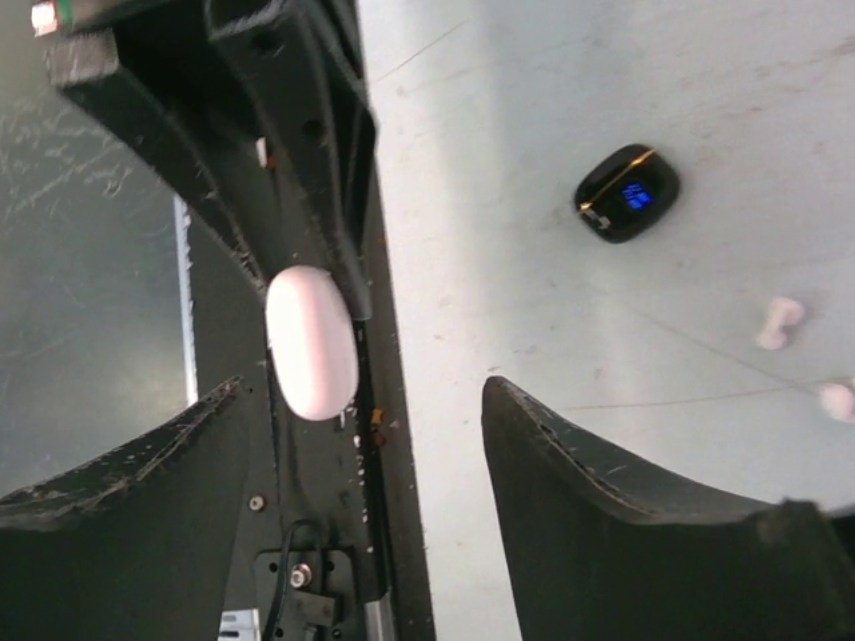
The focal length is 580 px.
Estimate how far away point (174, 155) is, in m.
0.169
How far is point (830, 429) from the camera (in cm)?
28.6
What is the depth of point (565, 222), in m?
0.342
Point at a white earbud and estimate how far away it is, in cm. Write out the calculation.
Location: (786, 310)
Endpoints: (771, 348), (791, 299)
Apparent span = √((791 − 771)² + (348 − 299)²) = 53 px
Actual span ≈ 2.6 cm
Depth = focal length × actual span / apparent span = 580 × 2.6 / 53 = 28.5 cm
